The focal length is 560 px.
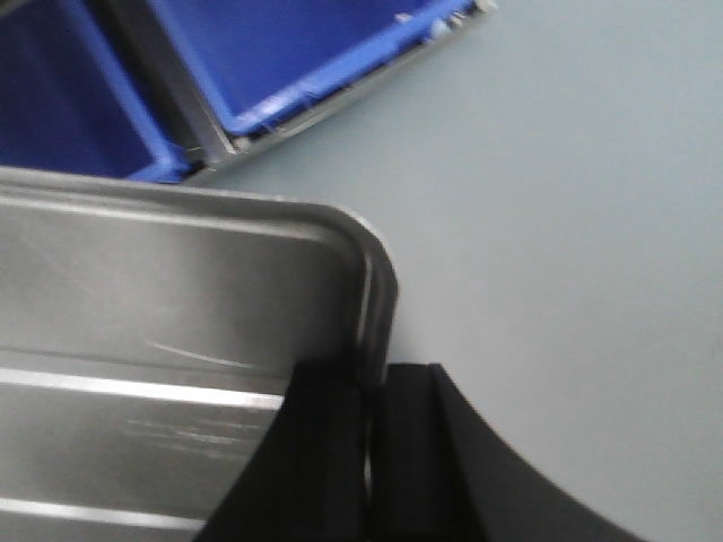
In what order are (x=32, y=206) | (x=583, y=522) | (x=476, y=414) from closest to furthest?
(x=583, y=522) < (x=476, y=414) < (x=32, y=206)

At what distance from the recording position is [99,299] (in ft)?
0.374

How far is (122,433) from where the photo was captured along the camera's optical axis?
13.0 centimetres

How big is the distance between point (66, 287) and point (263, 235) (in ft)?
0.136

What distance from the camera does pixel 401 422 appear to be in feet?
0.296

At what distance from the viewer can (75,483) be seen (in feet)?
0.483

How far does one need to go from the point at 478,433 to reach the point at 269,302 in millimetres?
49

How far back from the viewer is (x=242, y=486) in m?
0.074

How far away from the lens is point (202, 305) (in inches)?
4.43

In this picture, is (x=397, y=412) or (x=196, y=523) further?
(x=196, y=523)

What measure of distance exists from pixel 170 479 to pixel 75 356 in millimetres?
48

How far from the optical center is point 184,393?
0.125m

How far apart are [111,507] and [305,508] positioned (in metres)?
0.114

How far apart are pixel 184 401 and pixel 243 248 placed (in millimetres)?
39

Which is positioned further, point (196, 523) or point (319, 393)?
point (196, 523)

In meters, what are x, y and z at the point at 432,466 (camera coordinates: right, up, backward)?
(0.010, -0.031, -0.081)

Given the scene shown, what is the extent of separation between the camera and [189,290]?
11.1 cm

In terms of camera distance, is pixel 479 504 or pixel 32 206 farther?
pixel 32 206

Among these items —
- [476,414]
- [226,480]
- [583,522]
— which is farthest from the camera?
[226,480]

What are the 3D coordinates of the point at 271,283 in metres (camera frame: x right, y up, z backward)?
(-0.018, -0.006, -0.113)

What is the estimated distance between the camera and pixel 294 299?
0.371 ft

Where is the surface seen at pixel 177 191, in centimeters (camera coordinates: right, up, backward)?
(-3.6, 1.2, -11.1)
